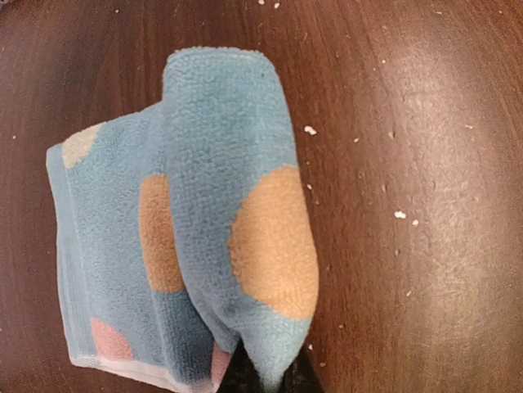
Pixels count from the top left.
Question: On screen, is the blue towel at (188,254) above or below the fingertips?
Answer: Above

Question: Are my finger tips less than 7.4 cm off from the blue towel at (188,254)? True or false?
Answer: True

